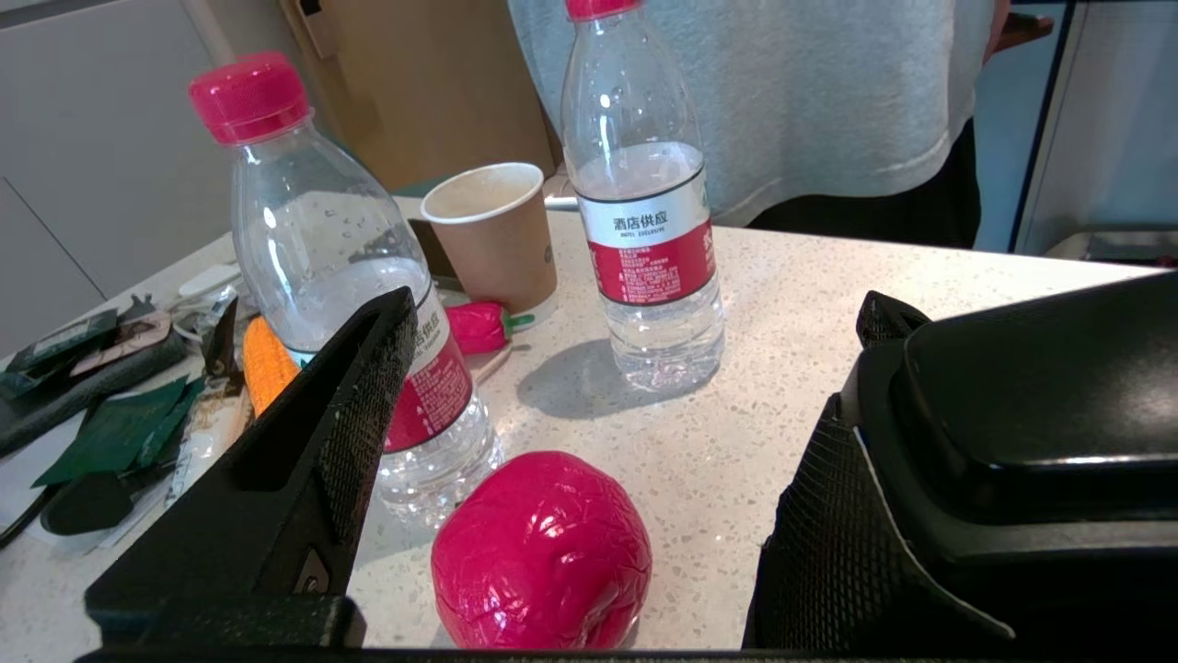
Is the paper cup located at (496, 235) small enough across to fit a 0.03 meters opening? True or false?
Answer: False
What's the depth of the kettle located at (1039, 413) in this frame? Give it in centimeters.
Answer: About 7.0 centimeters
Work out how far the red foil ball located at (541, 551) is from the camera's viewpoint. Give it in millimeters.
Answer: About 194 millimeters
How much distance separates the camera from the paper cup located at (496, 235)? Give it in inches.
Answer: About 14.1 inches
